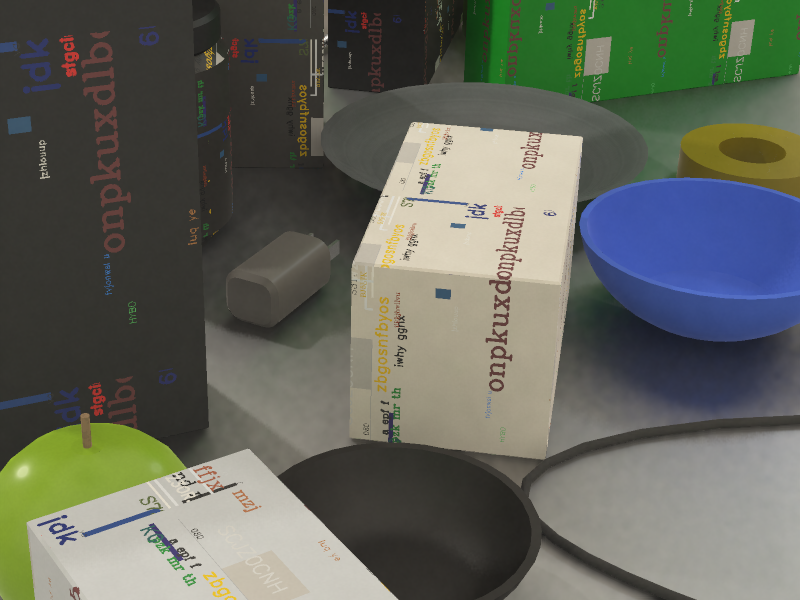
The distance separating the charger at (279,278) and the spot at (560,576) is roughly 18.4 cm.
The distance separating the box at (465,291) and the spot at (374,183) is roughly 19.9 cm.
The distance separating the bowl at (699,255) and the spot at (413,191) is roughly 16.0 cm.
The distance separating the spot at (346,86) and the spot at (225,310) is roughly 25.6 cm.
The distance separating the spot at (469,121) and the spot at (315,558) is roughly 44.8 cm.
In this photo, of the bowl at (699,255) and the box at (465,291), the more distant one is the bowl.
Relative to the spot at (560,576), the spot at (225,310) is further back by 14.3 cm.
